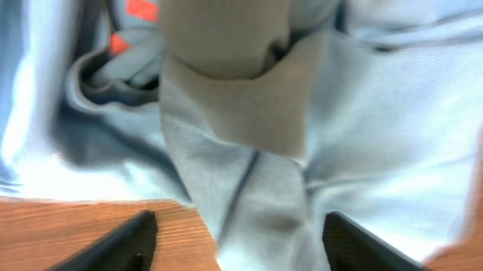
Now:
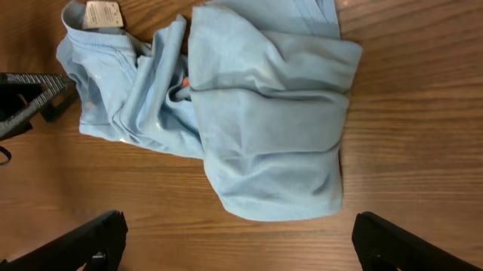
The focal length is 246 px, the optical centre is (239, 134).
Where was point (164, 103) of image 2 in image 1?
[66, 101]
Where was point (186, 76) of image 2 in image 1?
[114, 32]
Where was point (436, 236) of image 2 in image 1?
out of view
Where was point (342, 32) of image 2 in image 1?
out of view
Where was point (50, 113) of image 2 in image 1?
out of view
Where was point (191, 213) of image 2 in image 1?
out of view
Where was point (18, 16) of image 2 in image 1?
out of view
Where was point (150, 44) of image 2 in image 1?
out of view
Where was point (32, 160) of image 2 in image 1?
out of view
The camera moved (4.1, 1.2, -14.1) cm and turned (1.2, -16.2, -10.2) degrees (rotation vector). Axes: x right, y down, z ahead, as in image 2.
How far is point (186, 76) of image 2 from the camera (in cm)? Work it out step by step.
Same point in image 1: (114, 32)
Lens distortion: small
With the camera's turn undone = (114, 32) rotated by (-1.2, 16.2, 10.2) degrees = (210, 33)
Parallax in y = 33 - 76 = -43 px
Pixels from centre = 33 - 134 = -101 px
Depth = (focal length × move down - pixels from centre × move ahead) / parallax = (246 × 1.2 - (-101) × (-14.1)) / (-43) = (295.2 - 1424.1) / (-43) = -1128.9 / (-43) = 26.3 cm
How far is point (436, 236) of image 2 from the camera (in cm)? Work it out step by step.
Same point in image 1: out of view, so can't triangulate
Estimated depth ≈ 24.7 cm
